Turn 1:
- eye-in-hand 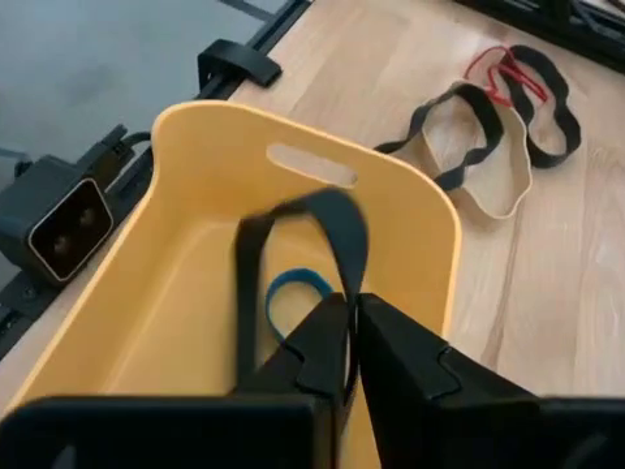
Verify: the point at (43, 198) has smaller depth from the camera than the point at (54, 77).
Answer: yes
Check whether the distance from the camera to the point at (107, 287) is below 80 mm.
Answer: no
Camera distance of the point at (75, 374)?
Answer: ~162 mm
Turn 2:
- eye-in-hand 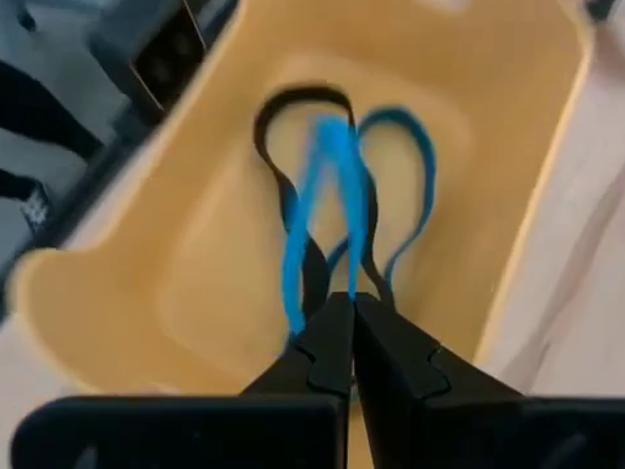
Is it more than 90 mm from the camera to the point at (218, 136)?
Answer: yes
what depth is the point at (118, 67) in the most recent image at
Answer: ~190 mm
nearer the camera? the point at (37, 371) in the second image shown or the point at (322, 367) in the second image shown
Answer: the point at (322, 367) in the second image shown
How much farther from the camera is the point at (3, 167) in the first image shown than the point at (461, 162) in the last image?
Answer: 890 mm
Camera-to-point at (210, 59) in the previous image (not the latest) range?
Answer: ~317 mm
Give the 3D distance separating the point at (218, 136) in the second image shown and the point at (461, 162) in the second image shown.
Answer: ~123 mm
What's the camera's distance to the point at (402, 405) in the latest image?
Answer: ~64 mm
